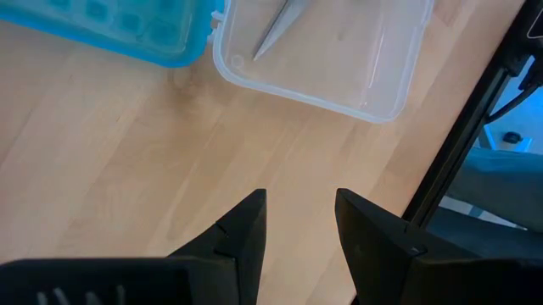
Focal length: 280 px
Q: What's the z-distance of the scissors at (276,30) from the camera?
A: around 0.193m
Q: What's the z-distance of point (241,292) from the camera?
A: around 0.064m
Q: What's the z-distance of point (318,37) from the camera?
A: around 0.204m
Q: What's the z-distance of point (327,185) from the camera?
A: around 0.228m
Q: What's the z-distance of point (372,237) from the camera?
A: around 0.069m
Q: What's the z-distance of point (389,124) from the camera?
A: around 0.237m
